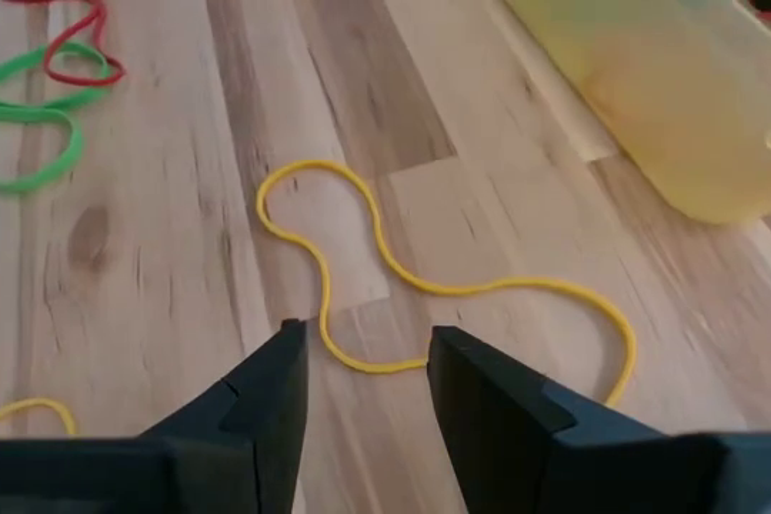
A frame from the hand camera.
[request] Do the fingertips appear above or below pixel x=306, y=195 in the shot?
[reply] below
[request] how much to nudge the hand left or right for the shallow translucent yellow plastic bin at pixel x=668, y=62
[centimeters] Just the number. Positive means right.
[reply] 9.3
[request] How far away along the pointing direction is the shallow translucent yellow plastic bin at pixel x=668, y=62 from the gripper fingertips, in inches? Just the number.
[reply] 2.3
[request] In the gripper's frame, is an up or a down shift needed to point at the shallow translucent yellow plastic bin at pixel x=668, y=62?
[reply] up
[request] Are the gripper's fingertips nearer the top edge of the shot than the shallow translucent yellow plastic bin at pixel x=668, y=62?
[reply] no
